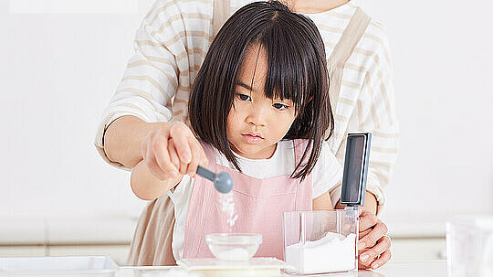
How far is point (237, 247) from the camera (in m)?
1.373
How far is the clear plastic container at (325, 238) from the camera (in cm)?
147.3
